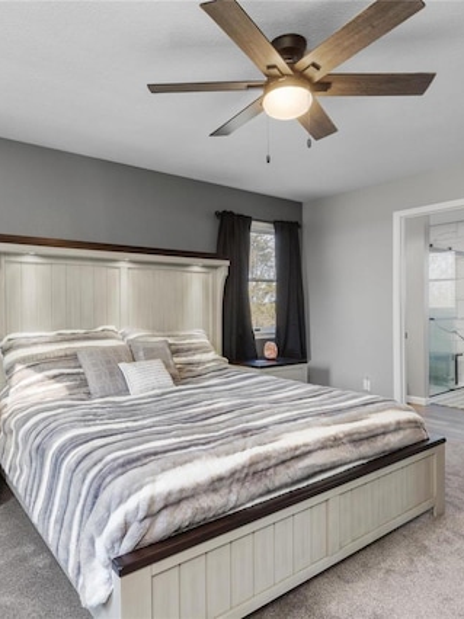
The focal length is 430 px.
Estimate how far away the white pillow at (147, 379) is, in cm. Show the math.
Edges: (124, 380), (168, 370)
Actual span ≈ 30.5 cm
Span in the image = √((168 − 124)² + (380 − 370)²) = 45 px
Depth = focal length × actual span ÷ span in the image = 430 × 30.5 ÷ 45 = 291.4 cm
